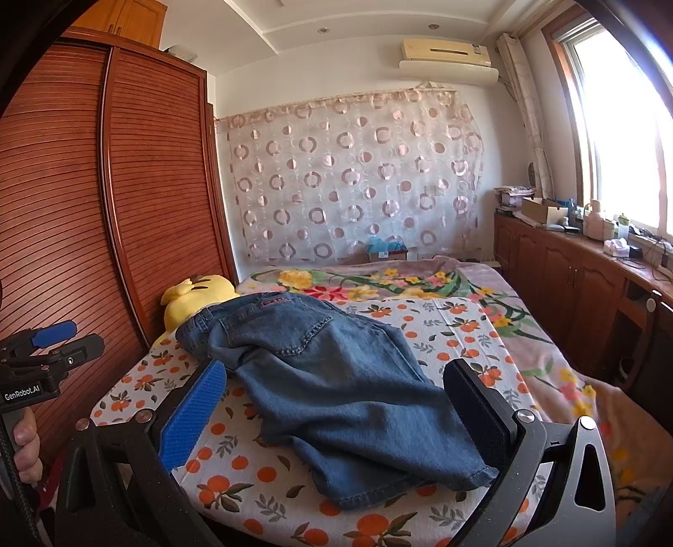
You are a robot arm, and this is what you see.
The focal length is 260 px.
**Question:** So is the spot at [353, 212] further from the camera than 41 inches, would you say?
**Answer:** yes

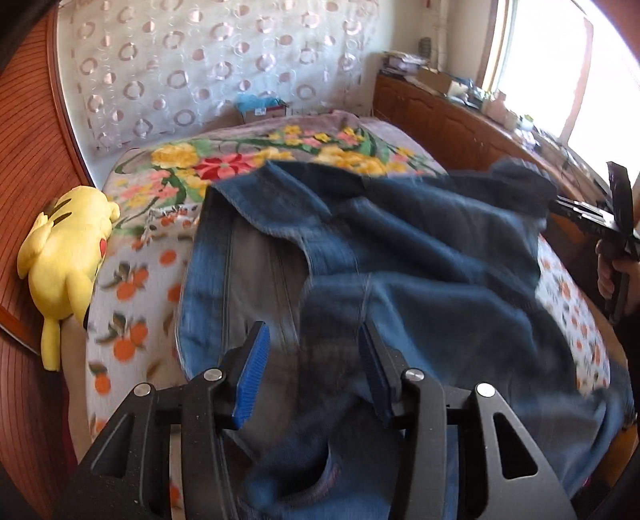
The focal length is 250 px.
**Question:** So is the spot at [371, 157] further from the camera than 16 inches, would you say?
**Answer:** yes

